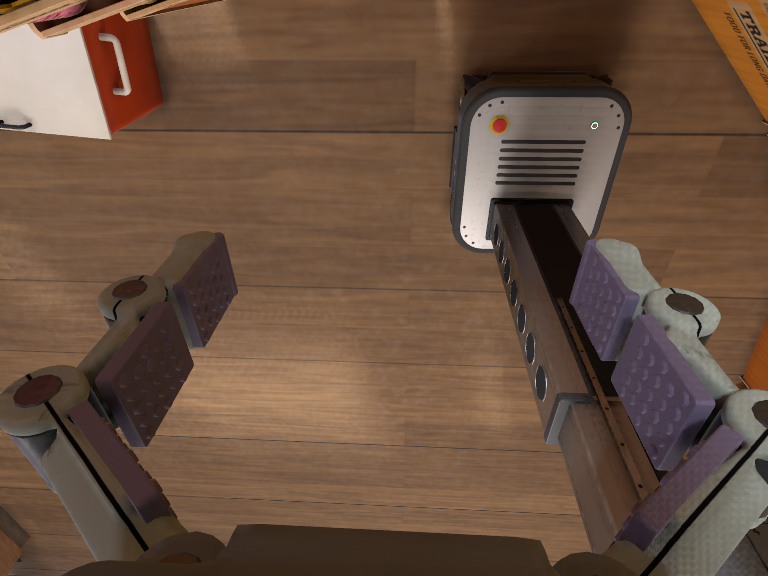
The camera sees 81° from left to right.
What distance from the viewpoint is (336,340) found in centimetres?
191.3

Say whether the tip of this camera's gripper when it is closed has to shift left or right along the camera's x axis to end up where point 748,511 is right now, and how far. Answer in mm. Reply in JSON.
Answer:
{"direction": "right", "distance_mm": 53}

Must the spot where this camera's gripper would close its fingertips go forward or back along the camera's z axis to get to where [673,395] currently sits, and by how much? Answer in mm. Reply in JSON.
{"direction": "back", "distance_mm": 51}

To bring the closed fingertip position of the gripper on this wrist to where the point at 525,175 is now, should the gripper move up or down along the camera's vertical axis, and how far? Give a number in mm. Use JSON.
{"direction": "up", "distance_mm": 289}

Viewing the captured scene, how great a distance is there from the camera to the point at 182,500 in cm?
277.7

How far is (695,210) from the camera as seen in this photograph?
1482 millimetres

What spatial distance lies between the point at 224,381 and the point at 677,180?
6.463 feet

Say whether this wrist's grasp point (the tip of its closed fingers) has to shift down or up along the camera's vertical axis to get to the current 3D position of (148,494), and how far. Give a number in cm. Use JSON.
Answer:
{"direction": "down", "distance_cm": 3.9}

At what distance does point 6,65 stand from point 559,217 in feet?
4.482

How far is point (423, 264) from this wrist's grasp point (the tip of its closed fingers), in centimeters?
153.3

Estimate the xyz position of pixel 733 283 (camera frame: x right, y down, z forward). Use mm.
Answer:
(1273, -16, 1639)

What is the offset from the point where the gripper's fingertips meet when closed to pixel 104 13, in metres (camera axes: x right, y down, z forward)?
(-0.358, -0.339, 0.428)

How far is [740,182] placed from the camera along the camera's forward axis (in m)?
1.419

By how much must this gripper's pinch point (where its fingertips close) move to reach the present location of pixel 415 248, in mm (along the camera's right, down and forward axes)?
(108, -136, 1486)

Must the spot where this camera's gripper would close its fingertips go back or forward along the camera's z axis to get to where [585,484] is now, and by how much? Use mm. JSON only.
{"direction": "forward", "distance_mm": 471}

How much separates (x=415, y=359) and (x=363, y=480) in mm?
1000

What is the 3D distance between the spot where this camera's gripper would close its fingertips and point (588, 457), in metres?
0.588

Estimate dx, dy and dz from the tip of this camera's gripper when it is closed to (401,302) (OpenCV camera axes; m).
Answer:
(0.064, 0.064, 1.634)

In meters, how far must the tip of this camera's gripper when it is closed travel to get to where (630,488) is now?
0.586

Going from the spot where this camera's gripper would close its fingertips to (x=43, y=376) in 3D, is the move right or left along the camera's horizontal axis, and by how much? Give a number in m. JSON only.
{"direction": "left", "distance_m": 0.071}
